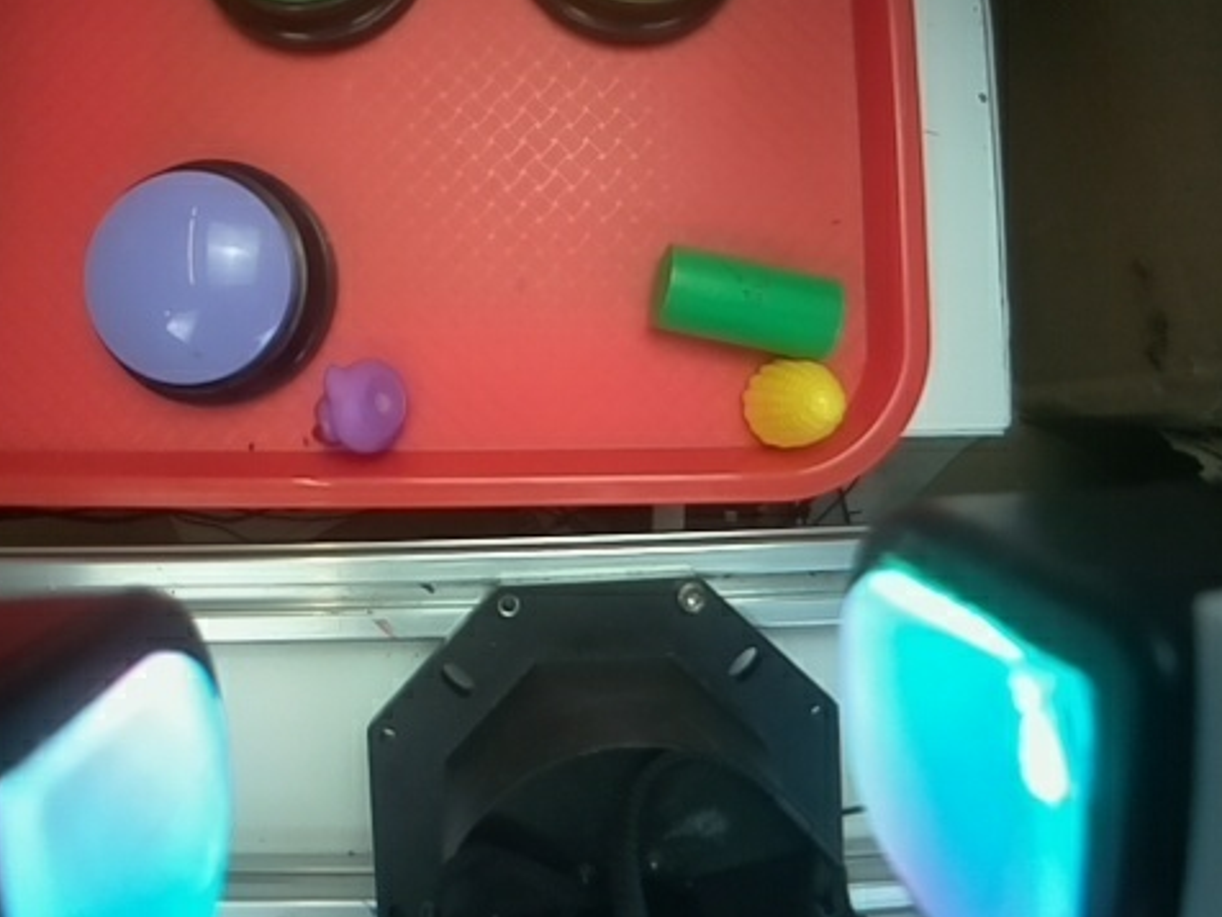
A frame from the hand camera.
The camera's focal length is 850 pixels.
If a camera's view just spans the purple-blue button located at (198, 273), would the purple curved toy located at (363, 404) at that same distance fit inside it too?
yes
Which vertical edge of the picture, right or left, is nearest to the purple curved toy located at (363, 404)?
left
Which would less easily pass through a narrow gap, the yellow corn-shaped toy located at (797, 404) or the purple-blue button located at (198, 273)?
the purple-blue button
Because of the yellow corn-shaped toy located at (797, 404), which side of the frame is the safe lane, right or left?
left
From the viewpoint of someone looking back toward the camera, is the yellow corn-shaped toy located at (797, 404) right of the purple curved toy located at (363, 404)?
no
